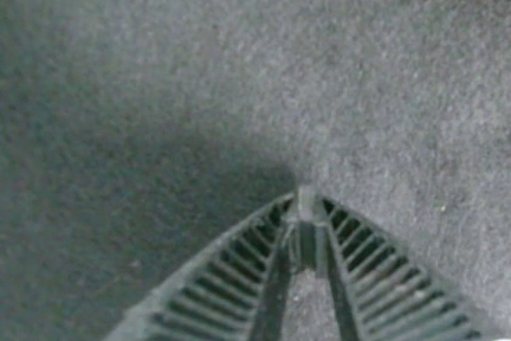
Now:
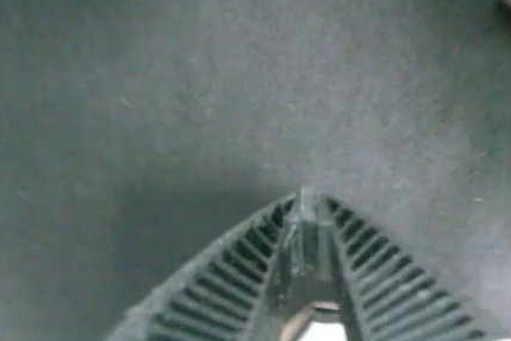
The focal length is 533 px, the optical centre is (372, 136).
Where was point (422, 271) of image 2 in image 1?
on the gripper
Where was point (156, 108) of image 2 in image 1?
out of view
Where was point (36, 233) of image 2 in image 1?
out of view
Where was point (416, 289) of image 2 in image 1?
on the gripper
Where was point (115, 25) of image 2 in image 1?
out of view
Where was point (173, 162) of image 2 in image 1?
out of view
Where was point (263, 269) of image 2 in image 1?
on the gripper
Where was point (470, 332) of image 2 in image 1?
on the gripper
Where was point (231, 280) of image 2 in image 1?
on the gripper
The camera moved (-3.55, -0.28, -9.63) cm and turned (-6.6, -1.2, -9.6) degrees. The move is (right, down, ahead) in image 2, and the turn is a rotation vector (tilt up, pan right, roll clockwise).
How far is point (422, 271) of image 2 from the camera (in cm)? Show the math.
In image 1: it moves with the camera, so can't triangulate
Estimated depth ≈ 10.2 cm
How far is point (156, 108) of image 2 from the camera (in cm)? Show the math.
In image 1: out of view, so can't triangulate
Estimated depth ≈ 22.1 cm
